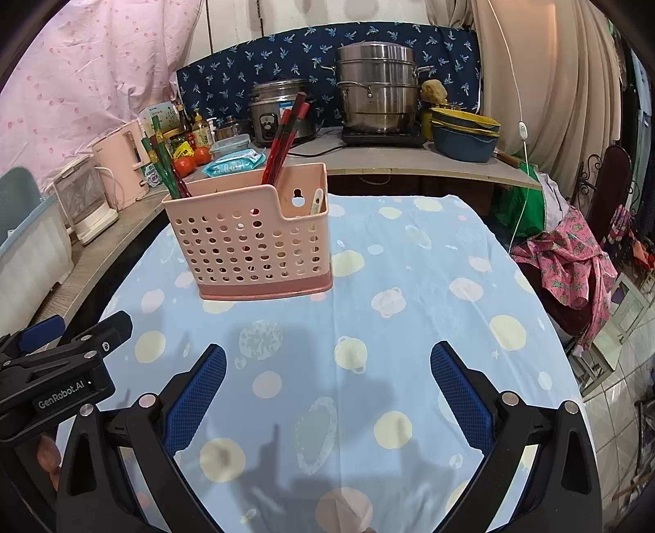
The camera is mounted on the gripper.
Am I right that the spot at <454, 159> is closer to the camera than the pale utensil handle seen at <316, 201>, or not? Write 1 for yes and 0 for no.
0
Along the optical axis, what's the offset from the spot at <412, 259> to the spot at <131, 173>? Reply in plain English.
Around 7.4 in, I think.
Distance of the spot at <251, 325> from camera < 6 in? Write 1 for yes and 0 for no.
0
